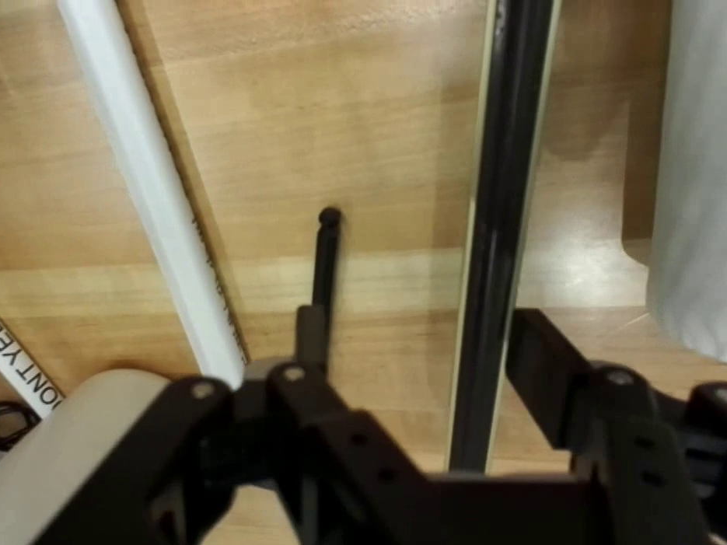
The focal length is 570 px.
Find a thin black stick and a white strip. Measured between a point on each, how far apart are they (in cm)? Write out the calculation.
Thin black stick: pixel (326, 260), depth ≈ 22.3 cm
White strip: pixel (153, 179), depth ≈ 21.7 cm
Offset in the image plane ≈ 7.3 cm
Depth offset = 22.3 − 21.7 = 0.6 cm
Total distance = √(offset in the image plane² + depth offset²) = √(7.3² + 0.6²) = 7.3 cm
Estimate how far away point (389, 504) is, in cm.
7.8
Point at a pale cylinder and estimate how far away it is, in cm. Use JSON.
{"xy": [45, 466], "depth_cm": 23.2}
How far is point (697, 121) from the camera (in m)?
0.136
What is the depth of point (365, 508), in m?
0.079
